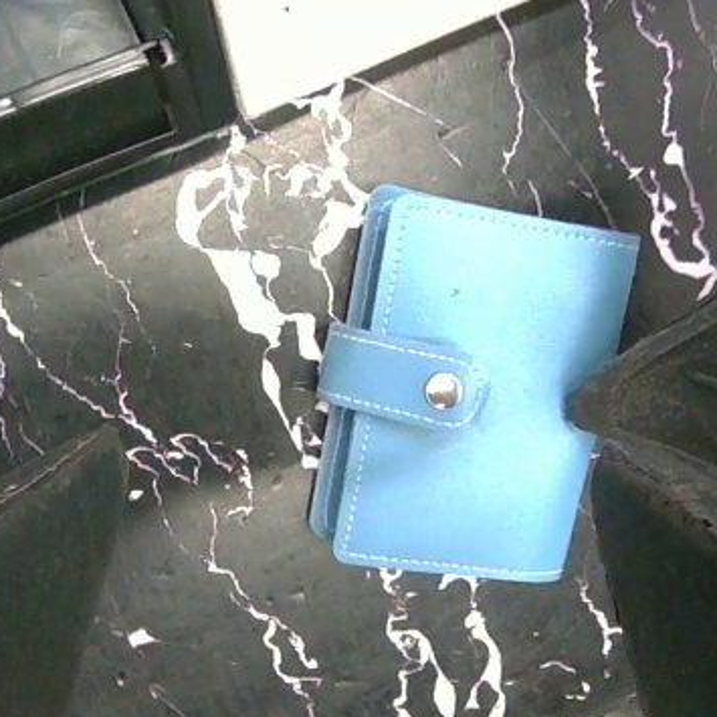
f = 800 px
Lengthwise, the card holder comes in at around 0.10 meters.
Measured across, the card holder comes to 0.07 meters.
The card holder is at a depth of 0.22 meters.
